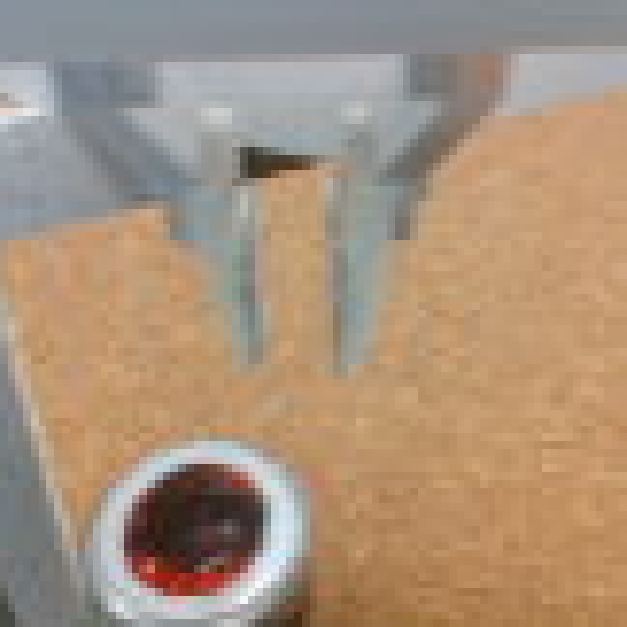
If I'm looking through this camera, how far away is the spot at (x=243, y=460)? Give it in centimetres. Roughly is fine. Maybe 26 cm.
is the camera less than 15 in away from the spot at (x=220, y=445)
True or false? true
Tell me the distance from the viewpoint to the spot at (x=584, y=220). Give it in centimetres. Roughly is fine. The depth is 41 cm.
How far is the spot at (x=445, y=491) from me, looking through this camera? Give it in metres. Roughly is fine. 0.30 m or so.
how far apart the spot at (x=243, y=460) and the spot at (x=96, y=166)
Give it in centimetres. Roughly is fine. Looks like 82 cm.
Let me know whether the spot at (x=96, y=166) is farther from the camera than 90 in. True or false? false
